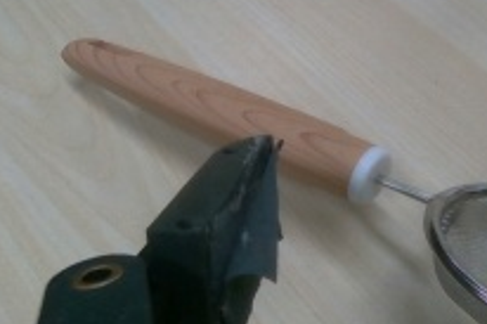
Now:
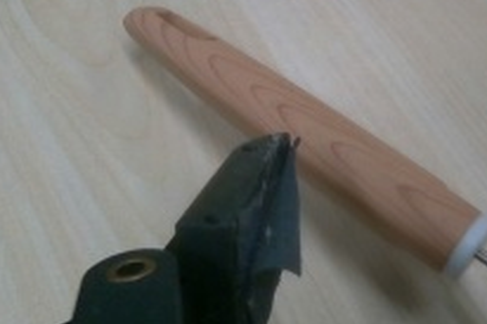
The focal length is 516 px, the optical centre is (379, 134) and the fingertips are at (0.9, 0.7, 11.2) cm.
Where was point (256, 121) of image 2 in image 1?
[181, 110]
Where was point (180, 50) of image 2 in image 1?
[111, 67]
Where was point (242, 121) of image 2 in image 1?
[171, 114]
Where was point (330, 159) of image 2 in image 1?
[243, 124]
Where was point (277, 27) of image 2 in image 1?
[199, 41]
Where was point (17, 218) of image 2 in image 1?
out of view
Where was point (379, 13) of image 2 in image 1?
[287, 16]
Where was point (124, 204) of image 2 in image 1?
[80, 203]
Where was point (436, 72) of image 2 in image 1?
[341, 54]
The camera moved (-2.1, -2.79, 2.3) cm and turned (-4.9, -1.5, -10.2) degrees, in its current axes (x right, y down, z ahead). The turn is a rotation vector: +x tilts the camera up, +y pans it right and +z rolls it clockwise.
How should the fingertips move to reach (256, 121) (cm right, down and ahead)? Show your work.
Match in image 1: (181, 110)
Lens distortion: small
Corrected for the turn = (181, 110) rotated by (4.9, 1.5, 10.2) degrees = (206, 32)
Shift in y = 32 - 121 = -89 px
Pixels from centre = 32 - 134 = -102 px
Depth = (focal length * move down - pixels from centre * move ahead) / shift = (516 * (-2.79) - (-102) * 2.3) / (-89) = (-1439.64 - (-234.6)) / (-89) = -1205.04 / (-89) = 13.5 cm
Right of the camera = (x - centre x) * depth / focal length = (256 - 379) * 13.5 / 516 = -3.2 cm
Down from the camera = (y - centre y) * depth / focal length = (121 - 134) * 13.5 / 516 = -0.3 cm
From the fingertips = (right, down, depth) - fingertips = (-3.2, -0.3, 13.5) - (0.9, 0.7, 11.2) = (-4.1, -1.0, 2.3) cm
Is that point where the fingertips would close? no
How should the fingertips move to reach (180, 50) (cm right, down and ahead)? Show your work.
Match in image 1: (111, 67)
Lens distortion: small
Corrected for the turn = (111, 67) rotated by (4.9, 1.5, 10.2) degrees = (143, -23)
Shift in y = -23 - 50 = -73 px
Pixels from centre = -23 - 134 = -157 px
Depth = (focal length * move down - pixels from centre * move ahead) / shift = (516 * (-2.79) - (-157) * 2.3) / (-73) = (-1439.64 - (-361.1)) / (-73) = -1078.54 / (-73) = 14.8 cm
Right of the camera = (x - centre x) * depth / focal length = (180 - 379) * 14.8 / 516 = -5.7 cm
Down from the camera = (y - centre y) * depth / focal length = (50 - 134) * 14.8 / 516 = -2.4 cm
From the fingertips = (right, down, depth) - fingertips = (-5.7, -2.4, 14.8) - (0.9, 0.7, 11.2) = (-6.6, -3.1, 3.6) cm
Is that point where the fingertips would close? no
